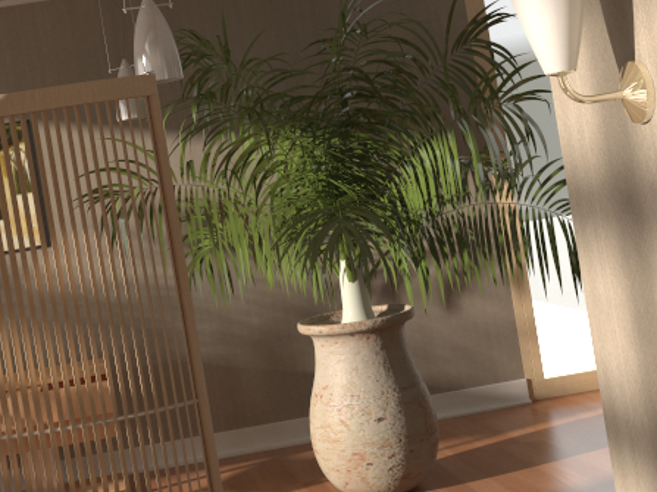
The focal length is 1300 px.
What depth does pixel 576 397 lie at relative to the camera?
22.1ft

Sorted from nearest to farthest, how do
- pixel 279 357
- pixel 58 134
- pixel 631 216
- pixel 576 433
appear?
pixel 631 216
pixel 58 134
pixel 576 433
pixel 279 357

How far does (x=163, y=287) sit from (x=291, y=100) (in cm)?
142

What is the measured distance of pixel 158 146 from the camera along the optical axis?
3041 mm

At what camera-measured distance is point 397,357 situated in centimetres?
527

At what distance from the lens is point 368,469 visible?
5195 millimetres

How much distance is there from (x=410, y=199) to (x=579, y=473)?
1266 mm

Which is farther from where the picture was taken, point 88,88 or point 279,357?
point 279,357

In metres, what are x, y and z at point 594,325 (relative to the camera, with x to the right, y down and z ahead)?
(0.39, 0.12, 2.00)

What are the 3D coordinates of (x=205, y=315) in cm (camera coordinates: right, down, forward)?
(-61, 34, 647)

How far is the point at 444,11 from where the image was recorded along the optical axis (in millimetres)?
6644

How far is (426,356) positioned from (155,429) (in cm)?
141

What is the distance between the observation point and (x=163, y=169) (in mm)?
3042

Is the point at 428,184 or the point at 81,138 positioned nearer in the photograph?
the point at 81,138

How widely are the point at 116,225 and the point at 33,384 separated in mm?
412

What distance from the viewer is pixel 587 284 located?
78.6 inches

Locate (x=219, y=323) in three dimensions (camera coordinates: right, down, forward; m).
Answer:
(-0.54, 0.39, 6.48)

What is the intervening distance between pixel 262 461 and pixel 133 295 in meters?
1.02

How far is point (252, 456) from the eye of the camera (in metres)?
6.42

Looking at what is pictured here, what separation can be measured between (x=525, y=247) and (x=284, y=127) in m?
1.09

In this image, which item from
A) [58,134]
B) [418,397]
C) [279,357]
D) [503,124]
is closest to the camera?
[58,134]

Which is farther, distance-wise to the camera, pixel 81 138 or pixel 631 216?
pixel 81 138

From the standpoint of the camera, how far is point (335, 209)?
502cm
